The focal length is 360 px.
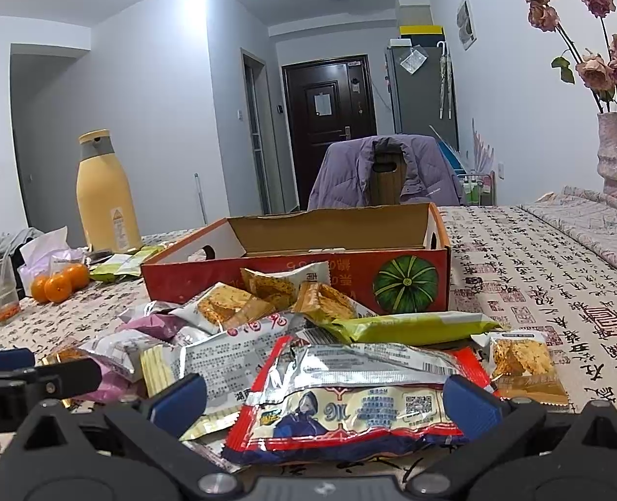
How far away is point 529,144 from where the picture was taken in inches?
53.83

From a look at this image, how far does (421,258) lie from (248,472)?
0.709 ft

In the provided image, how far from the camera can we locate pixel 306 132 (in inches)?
189.58

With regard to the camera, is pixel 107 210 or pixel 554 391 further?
pixel 107 210

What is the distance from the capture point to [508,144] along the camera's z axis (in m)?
1.644

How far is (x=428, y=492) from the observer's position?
4.8cm

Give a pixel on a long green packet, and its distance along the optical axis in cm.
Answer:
(413,325), 24.7 cm

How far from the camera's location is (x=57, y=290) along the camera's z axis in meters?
0.518

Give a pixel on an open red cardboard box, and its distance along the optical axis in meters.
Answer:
(333, 230), 0.546 meters

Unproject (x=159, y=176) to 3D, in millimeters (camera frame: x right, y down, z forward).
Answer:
(-1332, -688, 3031)

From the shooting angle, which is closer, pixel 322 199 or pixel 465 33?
pixel 322 199

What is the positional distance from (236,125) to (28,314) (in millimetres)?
3074

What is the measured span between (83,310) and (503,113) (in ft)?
6.536

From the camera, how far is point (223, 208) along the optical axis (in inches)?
119.27

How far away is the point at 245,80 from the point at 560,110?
327.4cm

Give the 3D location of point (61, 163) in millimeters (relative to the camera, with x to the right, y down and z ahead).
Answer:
(-2647, -1011, 3183)

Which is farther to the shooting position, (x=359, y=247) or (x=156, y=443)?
(x=359, y=247)

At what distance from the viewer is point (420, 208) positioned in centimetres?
50.2

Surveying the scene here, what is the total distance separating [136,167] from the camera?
3.047 metres
